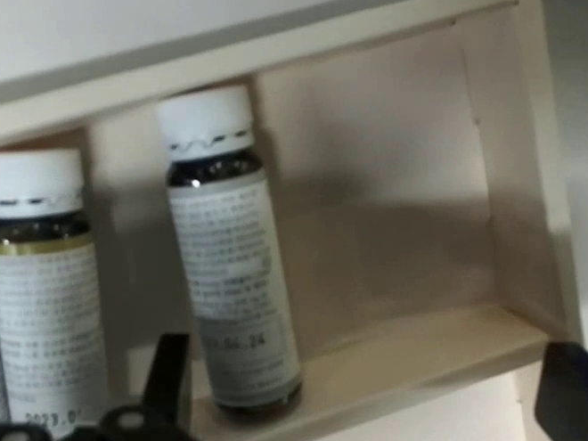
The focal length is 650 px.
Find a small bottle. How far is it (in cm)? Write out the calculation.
Location: (217, 180)
Opposite edges: (197, 93), (264, 416)
Apparent size = √((264 − 197)² + (416 − 93)²) = 330 px
Real size ≈ 8.1 cm
Depth = focal length × real size ÷ apparent size = 650 × 8.1 ÷ 330 = 16.0 cm
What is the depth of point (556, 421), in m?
0.153
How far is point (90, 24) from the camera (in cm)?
15.6
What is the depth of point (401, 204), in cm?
18.3
